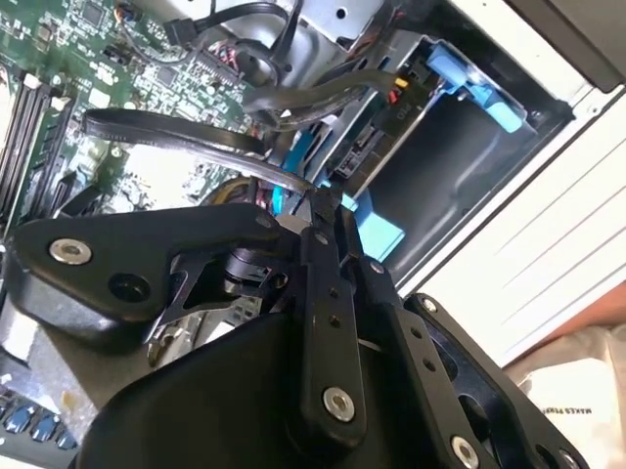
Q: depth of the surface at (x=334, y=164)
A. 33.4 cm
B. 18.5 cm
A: B
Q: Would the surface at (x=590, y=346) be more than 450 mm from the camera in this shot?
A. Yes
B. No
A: A
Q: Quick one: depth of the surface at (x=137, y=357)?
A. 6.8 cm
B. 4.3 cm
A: A
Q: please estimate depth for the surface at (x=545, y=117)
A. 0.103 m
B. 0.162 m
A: B
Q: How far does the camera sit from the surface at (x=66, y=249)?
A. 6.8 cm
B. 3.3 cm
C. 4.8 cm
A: A
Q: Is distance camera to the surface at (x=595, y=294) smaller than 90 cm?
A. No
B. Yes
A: B
